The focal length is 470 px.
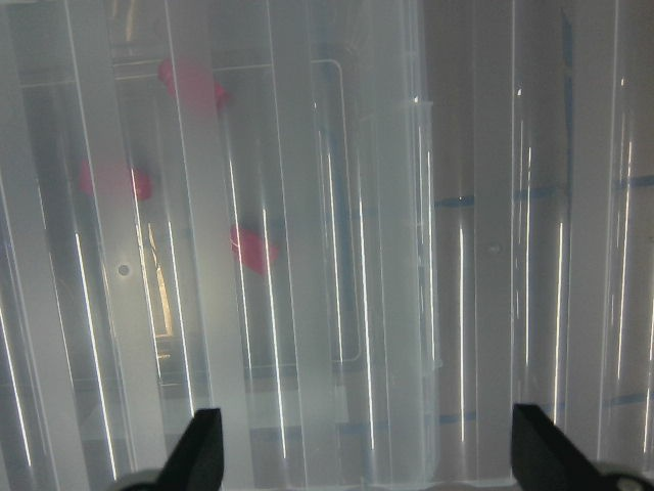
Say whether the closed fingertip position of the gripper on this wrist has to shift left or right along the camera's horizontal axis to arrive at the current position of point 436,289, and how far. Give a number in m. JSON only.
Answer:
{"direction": "right", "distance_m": 0.098}

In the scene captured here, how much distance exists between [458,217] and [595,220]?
0.142m

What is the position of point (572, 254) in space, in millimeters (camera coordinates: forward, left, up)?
(492, -250, -12)

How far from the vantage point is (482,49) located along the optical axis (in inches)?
17.93

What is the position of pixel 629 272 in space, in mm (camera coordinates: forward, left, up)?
(496, -313, -32)

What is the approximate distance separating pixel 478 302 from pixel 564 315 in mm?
94

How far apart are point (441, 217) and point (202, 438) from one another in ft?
1.296

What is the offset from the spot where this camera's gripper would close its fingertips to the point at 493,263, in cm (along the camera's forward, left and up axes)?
(33.4, -15.6, 3.8)

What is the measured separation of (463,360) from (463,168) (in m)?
0.206

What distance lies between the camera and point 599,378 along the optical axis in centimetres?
51.7

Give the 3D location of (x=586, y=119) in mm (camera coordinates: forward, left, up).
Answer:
(468, -251, 122)

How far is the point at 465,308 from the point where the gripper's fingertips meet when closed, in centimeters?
36.6

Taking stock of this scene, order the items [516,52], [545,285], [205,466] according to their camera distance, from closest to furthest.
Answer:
1. [205,466]
2. [516,52]
3. [545,285]

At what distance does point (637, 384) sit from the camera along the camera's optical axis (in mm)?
518

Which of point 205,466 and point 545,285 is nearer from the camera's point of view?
point 205,466

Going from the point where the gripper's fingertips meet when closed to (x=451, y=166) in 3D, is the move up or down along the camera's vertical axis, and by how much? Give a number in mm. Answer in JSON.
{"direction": "up", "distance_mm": 137}

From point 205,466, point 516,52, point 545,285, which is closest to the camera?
point 205,466

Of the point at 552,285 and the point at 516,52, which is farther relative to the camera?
the point at 552,285

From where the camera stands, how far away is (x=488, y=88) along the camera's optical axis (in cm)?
46.2

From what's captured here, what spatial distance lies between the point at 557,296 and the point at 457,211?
0.469ft

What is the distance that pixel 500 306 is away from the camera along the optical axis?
502 mm

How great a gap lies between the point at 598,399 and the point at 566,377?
0.046 m

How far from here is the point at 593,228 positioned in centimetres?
48.7

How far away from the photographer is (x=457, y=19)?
45.1 cm

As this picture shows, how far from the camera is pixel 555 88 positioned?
462 millimetres

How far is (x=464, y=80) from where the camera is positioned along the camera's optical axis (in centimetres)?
46.1

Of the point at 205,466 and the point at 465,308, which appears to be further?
the point at 465,308
